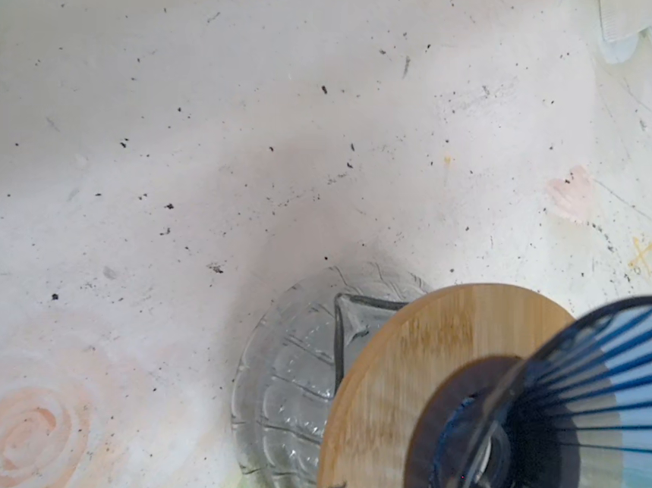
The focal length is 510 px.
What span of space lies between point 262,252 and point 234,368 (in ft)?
0.158

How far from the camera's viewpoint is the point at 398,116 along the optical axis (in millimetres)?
260

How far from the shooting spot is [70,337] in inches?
8.52

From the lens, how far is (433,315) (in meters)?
0.139

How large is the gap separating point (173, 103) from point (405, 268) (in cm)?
12.7

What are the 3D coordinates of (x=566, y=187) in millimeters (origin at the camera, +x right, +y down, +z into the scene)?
(146, -32, 289)

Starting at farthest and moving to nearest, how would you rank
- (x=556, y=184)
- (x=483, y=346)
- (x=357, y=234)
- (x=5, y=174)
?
(x=556, y=184), (x=357, y=234), (x=5, y=174), (x=483, y=346)

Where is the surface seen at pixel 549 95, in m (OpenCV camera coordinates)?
(0.135, -0.084, 0.289)

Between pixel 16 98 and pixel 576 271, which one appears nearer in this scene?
pixel 16 98

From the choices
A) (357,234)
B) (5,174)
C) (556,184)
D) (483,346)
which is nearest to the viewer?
(483,346)

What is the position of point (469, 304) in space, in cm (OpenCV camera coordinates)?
(4.2, 1.6, 14.2)

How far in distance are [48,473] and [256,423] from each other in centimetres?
7.6

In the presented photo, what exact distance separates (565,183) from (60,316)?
261mm

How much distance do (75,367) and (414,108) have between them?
18.5cm

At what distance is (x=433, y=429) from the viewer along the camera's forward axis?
0.137 m

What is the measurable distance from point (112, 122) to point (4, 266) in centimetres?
6.4

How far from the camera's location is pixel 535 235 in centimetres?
28.1

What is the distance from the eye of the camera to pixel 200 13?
236 millimetres

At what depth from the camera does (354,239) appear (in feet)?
0.819

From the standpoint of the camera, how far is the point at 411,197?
260mm

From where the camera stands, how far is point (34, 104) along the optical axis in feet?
0.712

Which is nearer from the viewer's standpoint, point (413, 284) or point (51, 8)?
point (51, 8)

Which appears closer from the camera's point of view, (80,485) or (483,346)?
(483,346)
